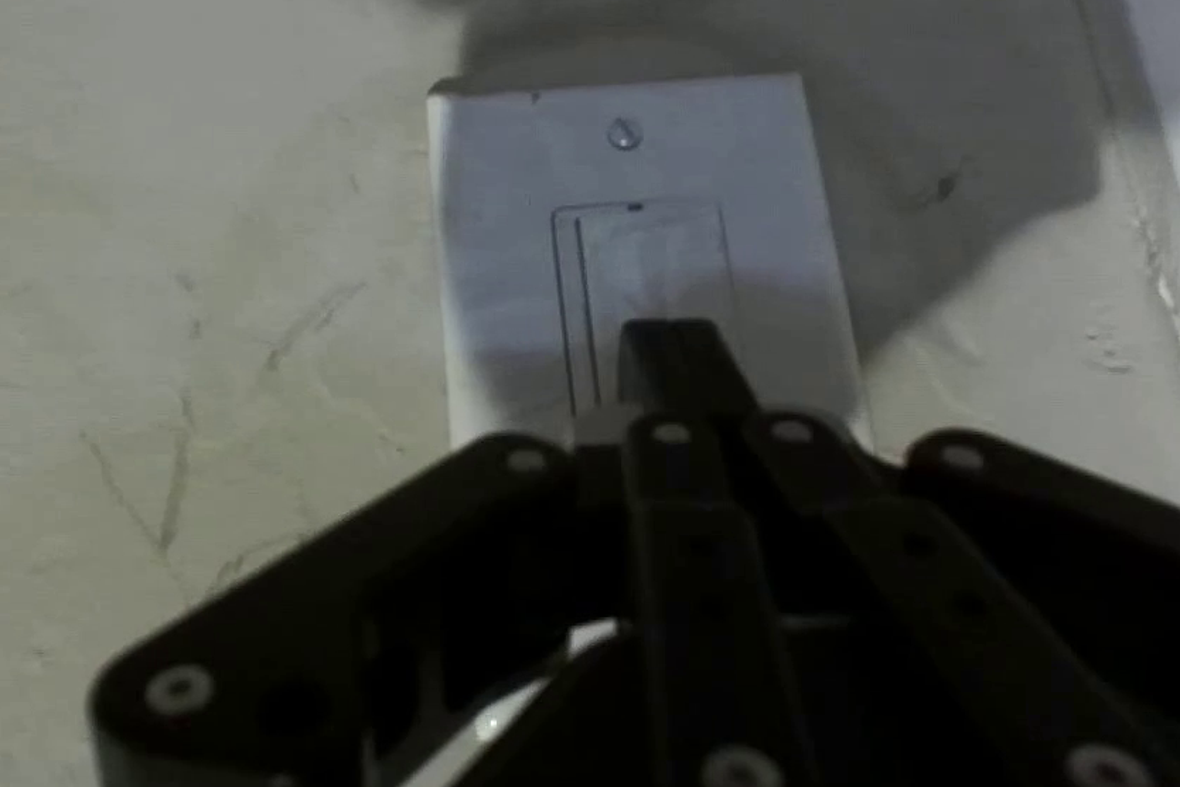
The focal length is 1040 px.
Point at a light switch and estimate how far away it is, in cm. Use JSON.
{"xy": [627, 248], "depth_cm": 20.5}
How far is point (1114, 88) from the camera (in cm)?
22.5
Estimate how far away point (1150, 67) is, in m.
0.227
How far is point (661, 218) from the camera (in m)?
0.207
